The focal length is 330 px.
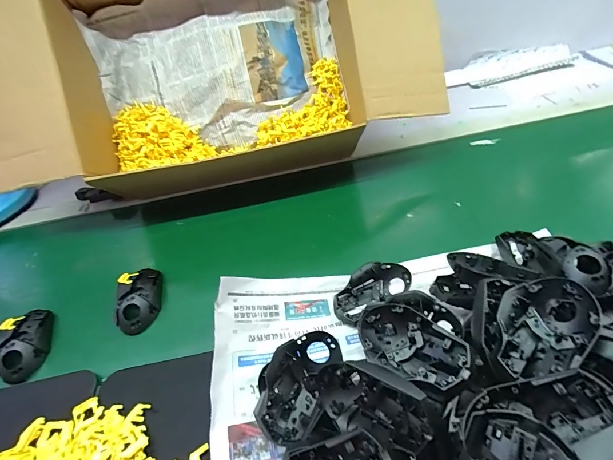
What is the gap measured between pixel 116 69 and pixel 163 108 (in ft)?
0.40

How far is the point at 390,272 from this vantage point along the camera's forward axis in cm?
48.7

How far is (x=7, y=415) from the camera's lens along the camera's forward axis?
491mm

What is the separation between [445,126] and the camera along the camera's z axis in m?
0.78

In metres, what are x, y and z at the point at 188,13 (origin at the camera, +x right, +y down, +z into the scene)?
(-0.255, -0.468, 0.710)

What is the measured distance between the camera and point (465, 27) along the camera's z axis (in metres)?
0.95

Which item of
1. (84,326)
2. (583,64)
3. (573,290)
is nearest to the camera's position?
(573,290)

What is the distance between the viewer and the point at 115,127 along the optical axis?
660 mm

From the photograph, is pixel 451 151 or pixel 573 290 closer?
pixel 573 290

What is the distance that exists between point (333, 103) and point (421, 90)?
18.0 centimetres

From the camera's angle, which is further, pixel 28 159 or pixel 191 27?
pixel 191 27

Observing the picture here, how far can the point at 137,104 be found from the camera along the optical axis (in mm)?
675

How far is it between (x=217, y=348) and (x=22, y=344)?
31.1 centimetres

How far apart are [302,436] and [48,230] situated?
683 mm

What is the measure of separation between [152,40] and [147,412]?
0.68m

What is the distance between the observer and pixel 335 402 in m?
0.34

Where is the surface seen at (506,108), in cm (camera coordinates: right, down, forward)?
(50.4, -30.4, 82.5)

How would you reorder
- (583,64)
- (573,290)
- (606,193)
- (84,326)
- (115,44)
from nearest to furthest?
(573,290) → (84,326) → (115,44) → (583,64) → (606,193)

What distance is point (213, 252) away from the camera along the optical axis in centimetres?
61.1

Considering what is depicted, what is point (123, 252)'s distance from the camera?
628 mm

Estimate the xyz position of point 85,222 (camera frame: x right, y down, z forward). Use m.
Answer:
(-0.475, -0.017, 0.706)

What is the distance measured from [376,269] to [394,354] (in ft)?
0.49

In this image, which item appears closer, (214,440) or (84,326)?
(214,440)
